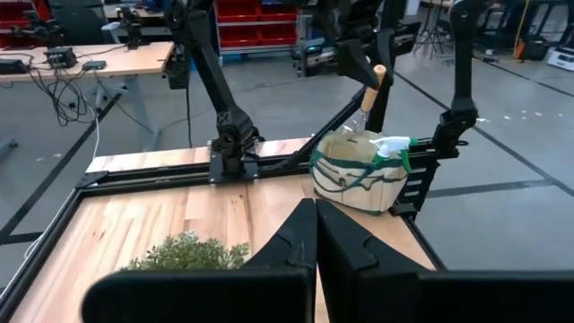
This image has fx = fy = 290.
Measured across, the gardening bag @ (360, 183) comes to 0.20 m.
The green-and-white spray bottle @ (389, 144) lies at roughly 0.60 m from the camera.
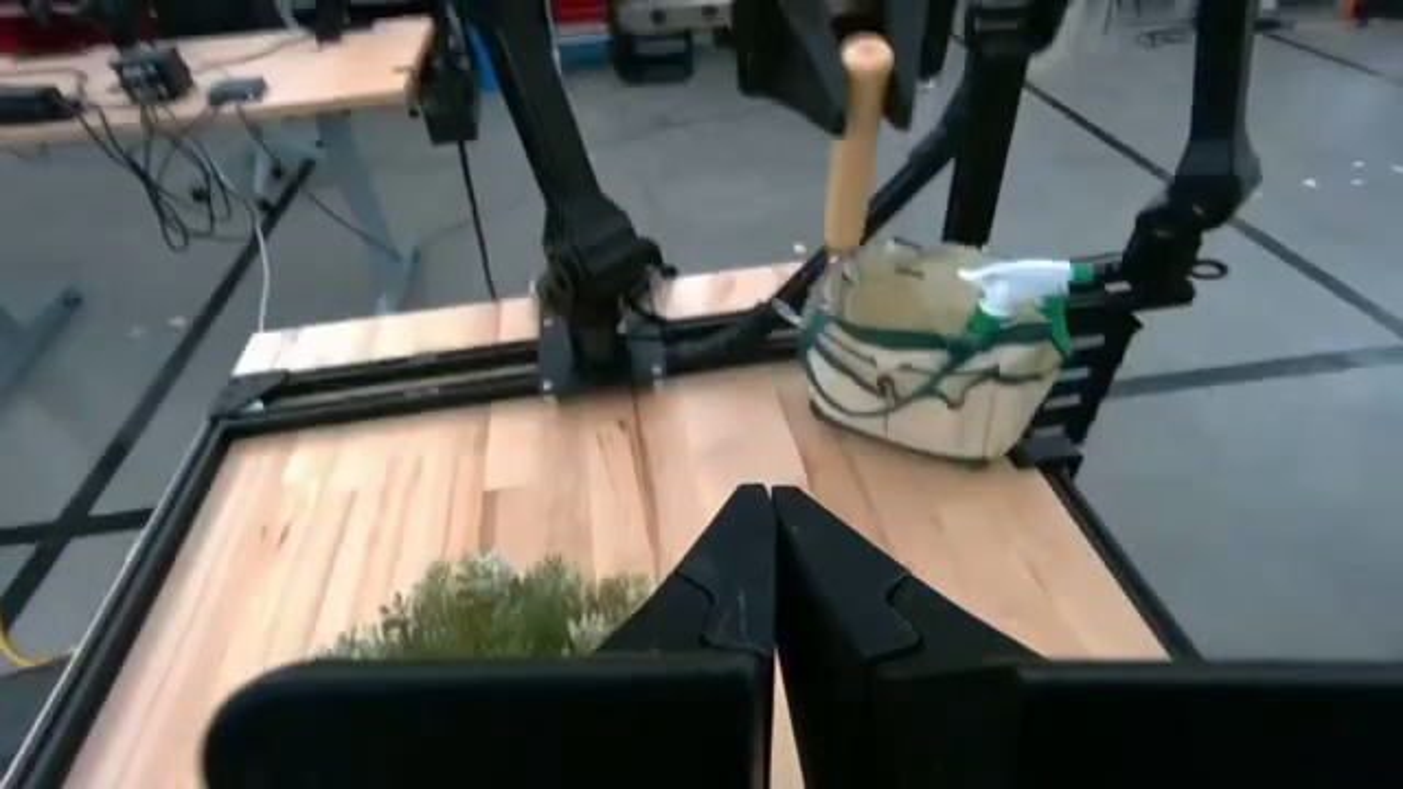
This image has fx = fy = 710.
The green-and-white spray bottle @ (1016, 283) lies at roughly 0.54 m from the camera.
